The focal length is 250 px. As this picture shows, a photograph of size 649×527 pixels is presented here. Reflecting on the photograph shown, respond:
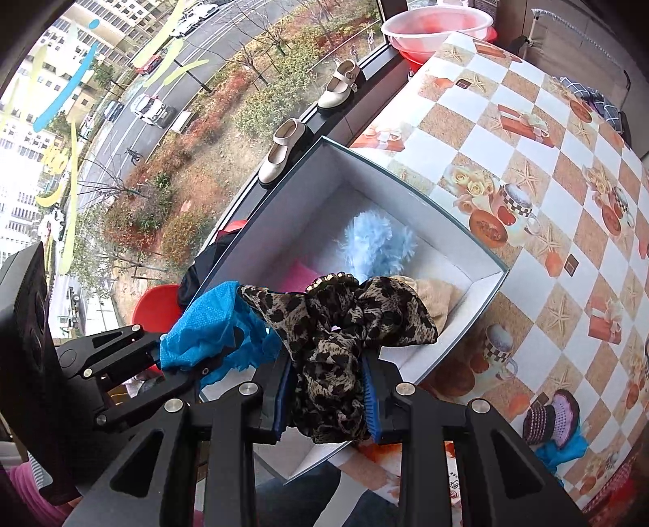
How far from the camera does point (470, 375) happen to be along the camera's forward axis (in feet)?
0.766

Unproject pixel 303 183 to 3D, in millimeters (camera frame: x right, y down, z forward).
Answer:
(-24, -95, 241)

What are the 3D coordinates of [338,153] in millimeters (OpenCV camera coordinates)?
(11, -119, 219)

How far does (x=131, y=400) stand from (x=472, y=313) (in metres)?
0.228

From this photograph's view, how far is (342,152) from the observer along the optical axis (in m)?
0.212

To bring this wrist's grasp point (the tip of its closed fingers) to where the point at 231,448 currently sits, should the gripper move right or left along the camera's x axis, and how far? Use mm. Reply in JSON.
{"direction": "left", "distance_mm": 26}

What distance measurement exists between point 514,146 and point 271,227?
337 mm

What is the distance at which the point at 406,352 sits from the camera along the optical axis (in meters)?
0.257

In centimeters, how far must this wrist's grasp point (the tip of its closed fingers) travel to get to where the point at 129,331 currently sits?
13.8

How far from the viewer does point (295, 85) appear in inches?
61.39

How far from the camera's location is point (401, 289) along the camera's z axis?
108 mm

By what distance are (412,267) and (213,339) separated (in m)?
0.215

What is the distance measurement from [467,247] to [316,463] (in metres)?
0.232

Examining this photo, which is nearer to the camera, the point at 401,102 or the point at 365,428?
the point at 365,428

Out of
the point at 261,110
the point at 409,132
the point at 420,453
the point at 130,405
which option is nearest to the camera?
the point at 420,453

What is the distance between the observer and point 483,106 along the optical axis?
25.0 cm

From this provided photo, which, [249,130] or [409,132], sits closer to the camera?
[409,132]

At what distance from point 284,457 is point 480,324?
0.259 meters

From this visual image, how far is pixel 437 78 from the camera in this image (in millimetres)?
274

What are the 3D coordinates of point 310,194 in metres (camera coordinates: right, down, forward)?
(-0.018, -0.091, 0.264)

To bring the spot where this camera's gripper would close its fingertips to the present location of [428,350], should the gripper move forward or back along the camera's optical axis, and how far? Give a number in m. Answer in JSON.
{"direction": "forward", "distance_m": 0.082}

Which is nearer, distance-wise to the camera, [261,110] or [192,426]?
[192,426]

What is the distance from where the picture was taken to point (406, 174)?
281 mm

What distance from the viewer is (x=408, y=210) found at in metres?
0.230

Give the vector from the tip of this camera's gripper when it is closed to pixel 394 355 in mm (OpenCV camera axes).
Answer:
(73, 50, 132)

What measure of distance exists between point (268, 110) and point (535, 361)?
6.747ft

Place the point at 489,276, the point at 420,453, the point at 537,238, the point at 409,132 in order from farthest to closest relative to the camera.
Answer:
the point at 409,132
the point at 537,238
the point at 489,276
the point at 420,453
